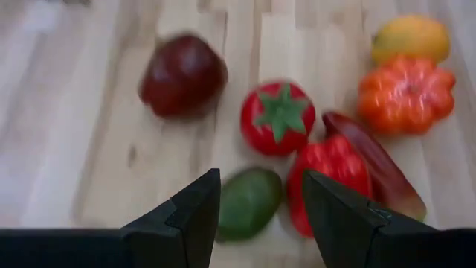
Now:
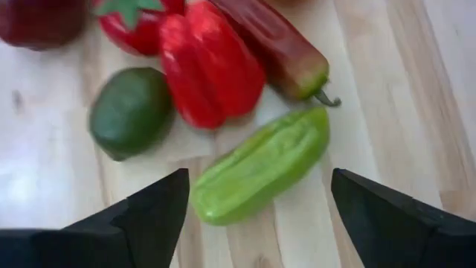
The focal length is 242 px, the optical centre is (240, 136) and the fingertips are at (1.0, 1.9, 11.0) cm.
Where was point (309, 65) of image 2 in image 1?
[411, 205]
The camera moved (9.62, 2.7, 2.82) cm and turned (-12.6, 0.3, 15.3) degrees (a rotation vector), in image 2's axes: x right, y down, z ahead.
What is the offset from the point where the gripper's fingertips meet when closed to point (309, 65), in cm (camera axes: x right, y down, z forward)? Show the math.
Match in image 1: (411, 205)
Lens distortion: small
Corrected for the turn = (411, 205) rotated by (12.6, -0.3, -15.3) degrees = (411, 105)
Parallax in x = 411 - 309 = 102 px
Pixels from centre = 411 - 240 = 171 px
Depth = (focal length · move right - pixels from centre · move ahead) / parallax = (242 · 9.62 - 171 · 2.82) / 102 = (2328.04 - 482.22) / 102 = 1845.82 / 102 = 18.1 cm
Right of the camera = (x - centre x) · depth / focal length = (309 - 240) · 18.1 / 242 = 5.2 cm
Down from the camera = (y - centre y) · depth / focal length = (65 - 136) · 18.1 / 242 = -5.3 cm
From the fingertips = (right, down, depth) - fingertips = (5.2, -5.3, 18.1) - (1.0, 1.9, 11.0) = (4.2, -7.2, 7.1) cm
Between the fingers? no
